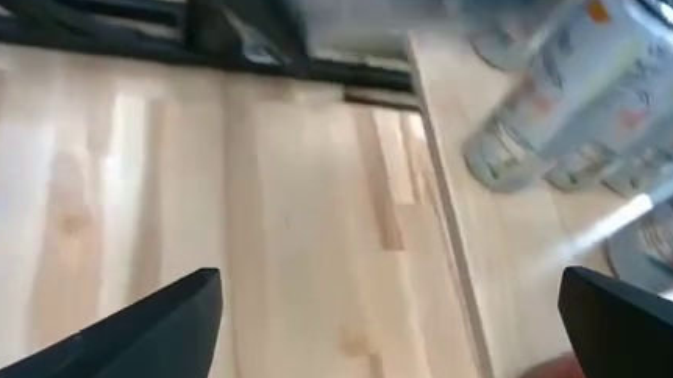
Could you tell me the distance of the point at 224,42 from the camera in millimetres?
508

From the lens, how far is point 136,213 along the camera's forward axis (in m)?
0.423

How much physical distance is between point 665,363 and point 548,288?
0.891 feet

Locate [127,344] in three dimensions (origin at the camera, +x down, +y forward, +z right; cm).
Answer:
(2.2, 7.1, -2.9)

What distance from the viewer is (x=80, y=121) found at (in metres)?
0.452

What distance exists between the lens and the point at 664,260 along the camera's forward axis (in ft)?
1.037

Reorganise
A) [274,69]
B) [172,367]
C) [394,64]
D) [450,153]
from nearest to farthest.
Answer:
[172,367]
[450,153]
[274,69]
[394,64]

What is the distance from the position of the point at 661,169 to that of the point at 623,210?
0.043 metres

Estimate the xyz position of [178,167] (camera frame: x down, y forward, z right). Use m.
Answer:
(-0.018, 0.458, -0.140)

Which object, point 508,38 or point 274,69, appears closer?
point 508,38

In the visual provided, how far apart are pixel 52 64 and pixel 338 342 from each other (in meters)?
0.359

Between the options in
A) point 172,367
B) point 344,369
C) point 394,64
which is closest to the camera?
point 172,367

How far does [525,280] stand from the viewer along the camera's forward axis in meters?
0.325

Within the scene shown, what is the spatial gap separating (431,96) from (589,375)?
31.6cm

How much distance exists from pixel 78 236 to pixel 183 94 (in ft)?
0.566

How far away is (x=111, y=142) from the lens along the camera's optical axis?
45.0cm

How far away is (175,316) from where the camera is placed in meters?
0.084

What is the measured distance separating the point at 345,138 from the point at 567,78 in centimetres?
28.4

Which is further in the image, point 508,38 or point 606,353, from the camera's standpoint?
point 508,38

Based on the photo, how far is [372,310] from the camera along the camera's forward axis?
17.38 inches

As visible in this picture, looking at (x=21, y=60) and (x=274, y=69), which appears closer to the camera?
(x=21, y=60)

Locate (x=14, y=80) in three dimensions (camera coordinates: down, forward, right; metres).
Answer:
(-0.095, 0.454, -0.281)

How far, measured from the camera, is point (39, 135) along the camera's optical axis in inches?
17.06
